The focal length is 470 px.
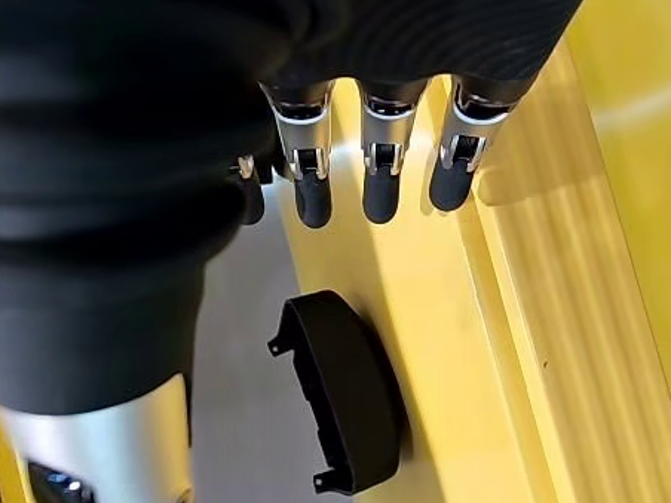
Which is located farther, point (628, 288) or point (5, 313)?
point (628, 288)

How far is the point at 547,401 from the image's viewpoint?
0.17 m

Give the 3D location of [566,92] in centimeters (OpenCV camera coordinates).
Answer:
(9.1, -6.2, 18.6)

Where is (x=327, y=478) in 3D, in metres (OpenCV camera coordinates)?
(-0.007, 0.183, 0.363)

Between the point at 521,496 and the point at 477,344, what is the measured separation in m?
0.07

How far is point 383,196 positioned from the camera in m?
0.17

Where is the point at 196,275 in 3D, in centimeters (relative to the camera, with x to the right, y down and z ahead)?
(-1.8, 0.3, 6.2)

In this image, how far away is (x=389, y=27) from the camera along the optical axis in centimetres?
7.8

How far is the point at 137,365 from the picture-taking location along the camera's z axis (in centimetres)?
6.2

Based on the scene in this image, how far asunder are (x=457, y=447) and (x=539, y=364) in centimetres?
9.3

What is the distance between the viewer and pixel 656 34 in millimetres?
185

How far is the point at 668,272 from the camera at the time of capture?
0.20 meters

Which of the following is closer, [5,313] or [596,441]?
[5,313]

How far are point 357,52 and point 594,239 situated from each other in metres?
0.14

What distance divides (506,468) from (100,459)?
7.22 inches

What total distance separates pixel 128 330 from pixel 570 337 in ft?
0.56

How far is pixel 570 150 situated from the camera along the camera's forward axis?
0.605 ft

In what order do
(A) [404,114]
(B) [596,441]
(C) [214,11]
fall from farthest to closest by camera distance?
1. (B) [596,441]
2. (A) [404,114]
3. (C) [214,11]

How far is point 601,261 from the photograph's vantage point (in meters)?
0.18

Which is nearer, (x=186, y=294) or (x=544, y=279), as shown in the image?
(x=186, y=294)

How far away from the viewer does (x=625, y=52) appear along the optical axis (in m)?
0.20

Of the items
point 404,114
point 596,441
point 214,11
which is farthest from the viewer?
point 596,441

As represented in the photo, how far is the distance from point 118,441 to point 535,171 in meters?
0.17
